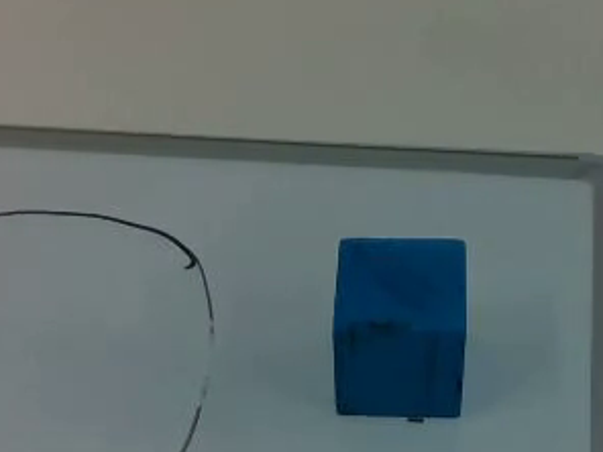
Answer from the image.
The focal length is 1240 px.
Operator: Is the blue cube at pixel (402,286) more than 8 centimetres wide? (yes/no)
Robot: no
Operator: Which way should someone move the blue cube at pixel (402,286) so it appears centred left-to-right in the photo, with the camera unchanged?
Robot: left
